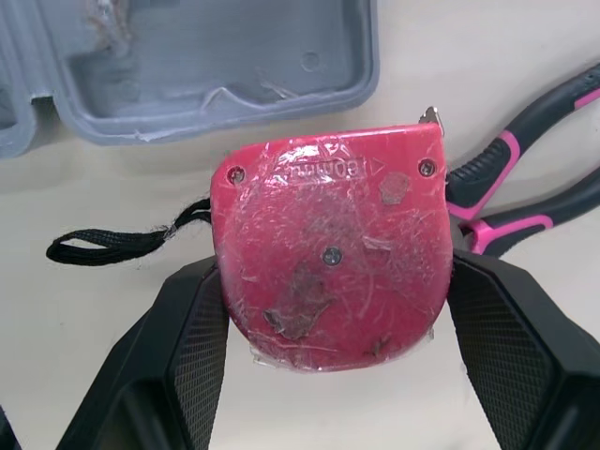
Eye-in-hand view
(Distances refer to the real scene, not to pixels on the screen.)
the spot at 303,154 → the spot at 36,33 length: 11.4 cm
closer to camera (the spot at 352,245 vs the spot at 36,33): the spot at 352,245
lens-to-spot at 493,307 distance: 7.5 cm
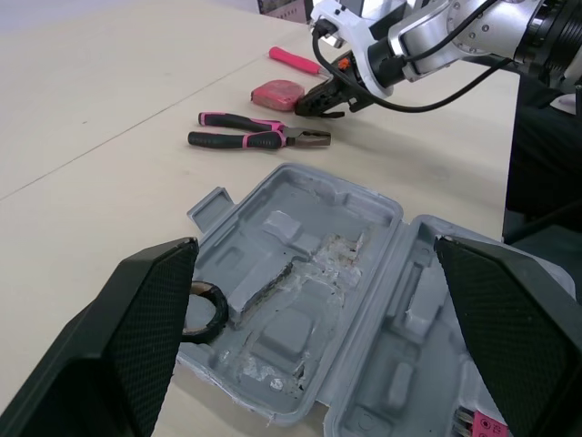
the spot at 366,354 → the spot at 151,284 length: 16.5 cm
closer to camera (the spot at 366,354 vs the spot at 175,96): the spot at 366,354
lens-to-spot at 151,284 distance: 7.1 cm
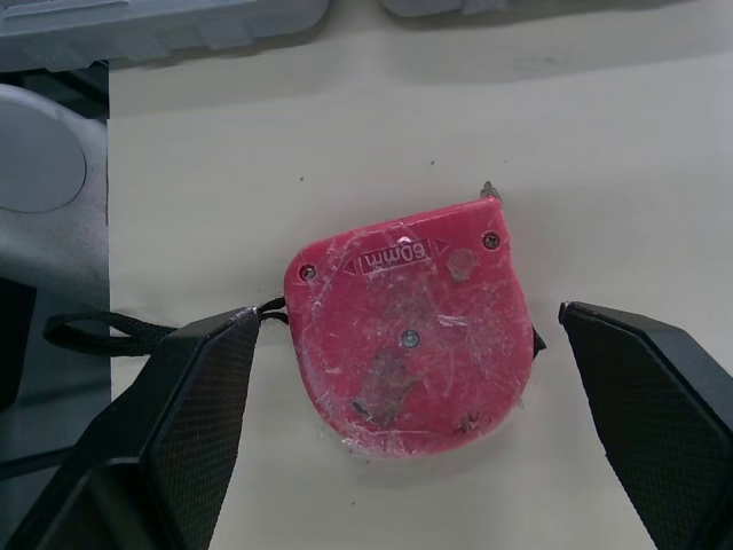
the spot at 676,437 → the spot at 113,374 length: 13.5 cm
closer to camera (the spot at 370,418 vs the spot at 384,108): the spot at 370,418
lens-to-spot at 206,449 distance: 7.0 cm
